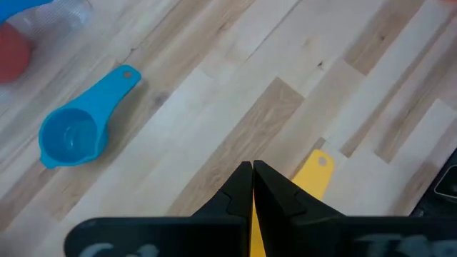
### Were the blue cup near 73,129 exchanged with an item placed at the very middle of the picture, in which direction, left or right, would the item be carried?
left

### Going by the picture, should the blue handle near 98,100 be shifted right or left to make it more off-centre?
left

### In a frame centered on the red cup near 15,46 with image x pointing right, is the x coordinate of the blue handle negative or positive?
positive

### If the robot collected items in top-down order as shown in the photo, which of the red cup near 15,46 or the blue handle would be collected earlier?
the red cup

